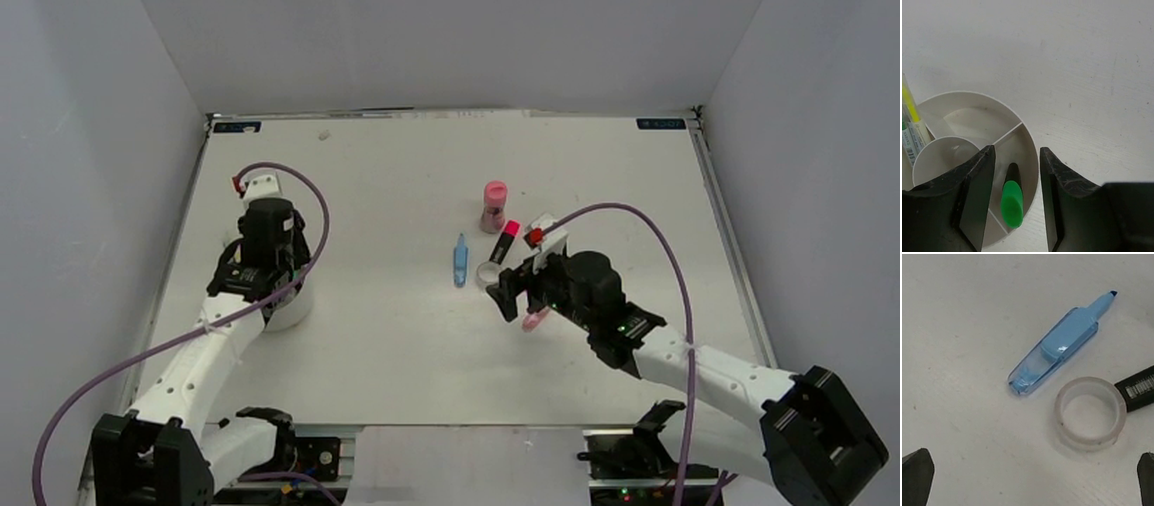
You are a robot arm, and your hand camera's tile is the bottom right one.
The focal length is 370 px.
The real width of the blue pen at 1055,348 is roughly 1.0 inches.
